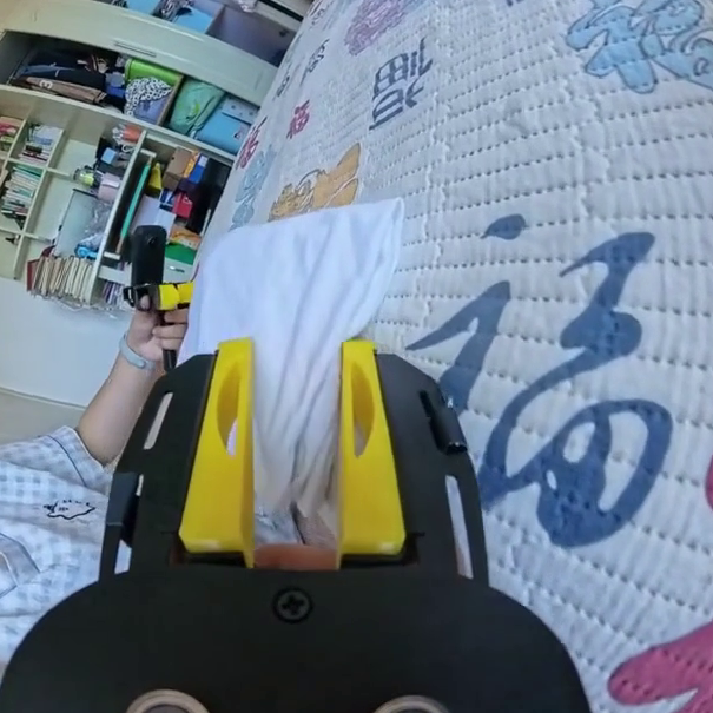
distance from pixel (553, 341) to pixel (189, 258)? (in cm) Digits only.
221.2
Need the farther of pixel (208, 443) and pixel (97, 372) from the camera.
pixel (97, 372)
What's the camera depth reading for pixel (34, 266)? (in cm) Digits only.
126.4
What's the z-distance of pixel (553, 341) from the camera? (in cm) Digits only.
8.8
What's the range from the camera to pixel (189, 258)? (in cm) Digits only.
188.6
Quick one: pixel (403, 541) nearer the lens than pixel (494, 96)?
Yep.
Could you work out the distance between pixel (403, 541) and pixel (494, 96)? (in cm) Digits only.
16.9
